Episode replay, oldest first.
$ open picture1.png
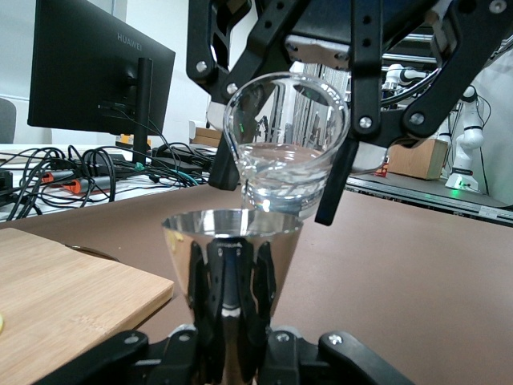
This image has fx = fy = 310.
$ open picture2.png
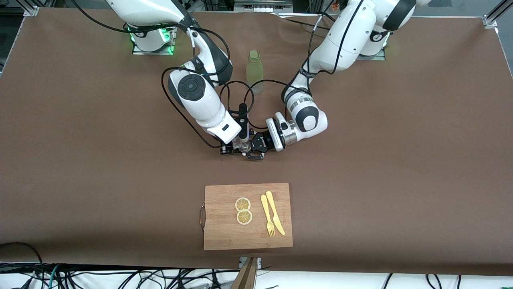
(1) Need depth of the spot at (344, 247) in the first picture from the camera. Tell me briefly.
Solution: It's about 565 millimeters away.
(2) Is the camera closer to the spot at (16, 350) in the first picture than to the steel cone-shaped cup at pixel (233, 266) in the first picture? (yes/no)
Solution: No.
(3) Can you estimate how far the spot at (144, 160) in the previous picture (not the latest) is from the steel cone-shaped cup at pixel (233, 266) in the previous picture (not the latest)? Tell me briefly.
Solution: I'd say 906 millimeters.
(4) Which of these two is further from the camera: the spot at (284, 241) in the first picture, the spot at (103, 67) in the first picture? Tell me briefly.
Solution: the spot at (103, 67) in the first picture
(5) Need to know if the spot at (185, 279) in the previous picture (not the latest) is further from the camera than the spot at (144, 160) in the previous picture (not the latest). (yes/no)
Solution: No.
